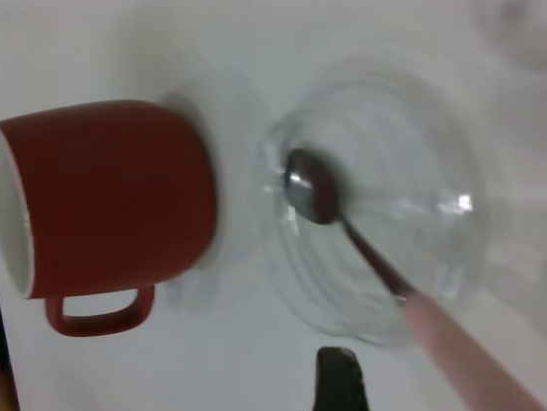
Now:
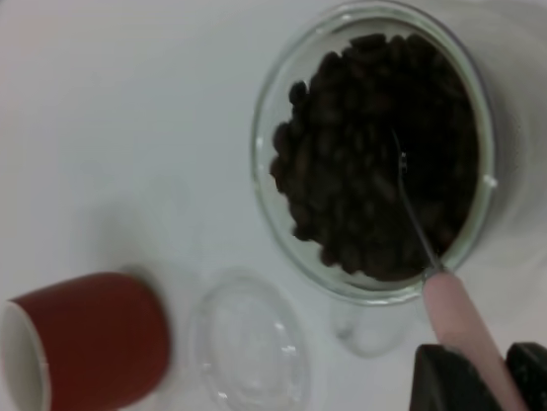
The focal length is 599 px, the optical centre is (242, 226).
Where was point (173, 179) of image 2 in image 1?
out of view
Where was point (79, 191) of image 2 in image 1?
[108, 8]
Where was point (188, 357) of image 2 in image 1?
[242, 213]
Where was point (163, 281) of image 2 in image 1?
[209, 107]
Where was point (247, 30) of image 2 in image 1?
out of view
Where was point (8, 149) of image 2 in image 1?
out of view
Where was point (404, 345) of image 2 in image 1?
out of view
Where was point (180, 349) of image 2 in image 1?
[232, 204]
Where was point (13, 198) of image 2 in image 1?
[46, 46]
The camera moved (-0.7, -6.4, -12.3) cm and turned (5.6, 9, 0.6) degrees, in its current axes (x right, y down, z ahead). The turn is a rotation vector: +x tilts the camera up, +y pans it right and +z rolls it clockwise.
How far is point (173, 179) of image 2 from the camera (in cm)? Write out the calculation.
Match in image 1: out of view, so can't triangulate
Depth by eye ≈ 37.6 cm
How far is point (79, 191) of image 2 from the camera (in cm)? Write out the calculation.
Match in image 1: (108, 8)
Lens distortion: small
Without the rotation = (108, 8) rotated by (-5.6, -9, -0.6) degrees = (8, 65)
Disparity in y = 65 − 191 = -126 px
Pixels from centre = 65 − 226 = -161 px
Depth = (focal length × move down − pixels from centre × move ahead) / disparity = (599 × (-6.4) − (-161) × (-12.3)) / (-126) = (-3833.6 − 1980.3) / (-126) = -5813.9 / (-126) = 46.1 cm
